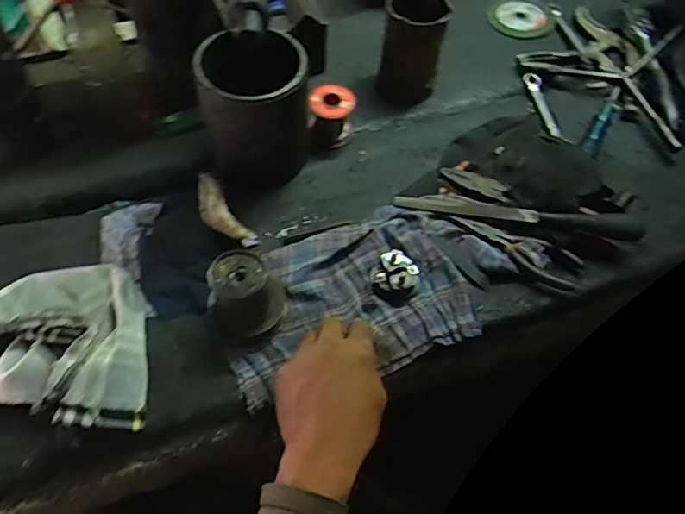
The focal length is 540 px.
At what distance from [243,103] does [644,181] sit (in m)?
0.480

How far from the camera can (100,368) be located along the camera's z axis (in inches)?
16.42

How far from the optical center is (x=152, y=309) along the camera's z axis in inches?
20.93

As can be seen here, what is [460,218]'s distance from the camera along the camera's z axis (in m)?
0.589

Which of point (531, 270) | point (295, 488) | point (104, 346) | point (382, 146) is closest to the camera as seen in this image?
point (295, 488)

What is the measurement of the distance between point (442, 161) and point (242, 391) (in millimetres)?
348

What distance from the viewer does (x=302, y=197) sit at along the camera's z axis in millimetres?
610

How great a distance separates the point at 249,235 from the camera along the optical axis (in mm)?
556

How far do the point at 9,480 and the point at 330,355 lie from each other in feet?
0.931

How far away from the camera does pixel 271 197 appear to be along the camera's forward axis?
0.614m

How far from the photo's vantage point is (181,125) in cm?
63.5

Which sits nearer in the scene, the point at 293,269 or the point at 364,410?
the point at 364,410

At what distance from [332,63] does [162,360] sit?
0.491 metres

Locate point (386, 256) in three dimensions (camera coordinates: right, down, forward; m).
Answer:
(0.044, 0.000, 0.539)

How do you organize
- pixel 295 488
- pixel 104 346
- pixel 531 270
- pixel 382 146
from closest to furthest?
pixel 295 488
pixel 104 346
pixel 531 270
pixel 382 146

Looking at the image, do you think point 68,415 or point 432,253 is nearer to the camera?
point 68,415

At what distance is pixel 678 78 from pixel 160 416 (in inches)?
29.00

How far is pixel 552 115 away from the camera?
69.8 cm

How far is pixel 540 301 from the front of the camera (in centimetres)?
54.6

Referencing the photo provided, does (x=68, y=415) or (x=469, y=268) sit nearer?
(x=68, y=415)

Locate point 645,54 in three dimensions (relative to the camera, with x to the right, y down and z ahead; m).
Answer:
(0.420, -0.280, 0.745)

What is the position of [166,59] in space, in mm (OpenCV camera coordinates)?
(-202, -226, 617)

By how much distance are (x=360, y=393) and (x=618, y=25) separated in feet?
2.281
